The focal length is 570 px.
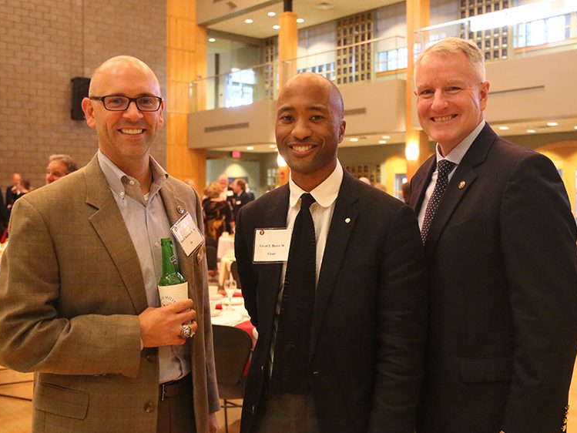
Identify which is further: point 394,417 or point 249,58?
point 249,58

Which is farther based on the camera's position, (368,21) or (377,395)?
(368,21)

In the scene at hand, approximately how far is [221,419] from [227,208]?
5.17 meters

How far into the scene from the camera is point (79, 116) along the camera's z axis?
14.0 m

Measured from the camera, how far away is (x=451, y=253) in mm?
1589

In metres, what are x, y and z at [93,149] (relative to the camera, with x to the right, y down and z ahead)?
(-4.86, -1.68, 14.39)

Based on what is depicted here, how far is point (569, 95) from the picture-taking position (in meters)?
9.57

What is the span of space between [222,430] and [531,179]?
10.8 feet

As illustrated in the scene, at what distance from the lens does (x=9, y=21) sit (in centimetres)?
1309

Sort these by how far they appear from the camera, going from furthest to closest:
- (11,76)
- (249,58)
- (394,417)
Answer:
(249,58) → (11,76) → (394,417)

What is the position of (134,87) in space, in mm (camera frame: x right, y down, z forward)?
(-452, -380, 1688)

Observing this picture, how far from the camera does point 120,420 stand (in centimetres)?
161

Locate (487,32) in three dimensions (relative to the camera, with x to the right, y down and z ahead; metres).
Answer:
(3.65, -3.37, 10.26)

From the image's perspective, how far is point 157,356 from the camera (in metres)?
1.67

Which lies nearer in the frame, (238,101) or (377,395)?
(377,395)

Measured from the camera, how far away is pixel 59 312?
63.2 inches

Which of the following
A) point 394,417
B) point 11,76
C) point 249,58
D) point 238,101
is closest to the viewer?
point 394,417

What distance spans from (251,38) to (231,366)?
1743cm

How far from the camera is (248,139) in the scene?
15.1 metres

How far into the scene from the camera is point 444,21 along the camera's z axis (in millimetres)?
14277

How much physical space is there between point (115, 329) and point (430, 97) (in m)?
1.15

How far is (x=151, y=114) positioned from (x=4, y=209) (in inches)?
361

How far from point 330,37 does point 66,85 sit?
7.72 m
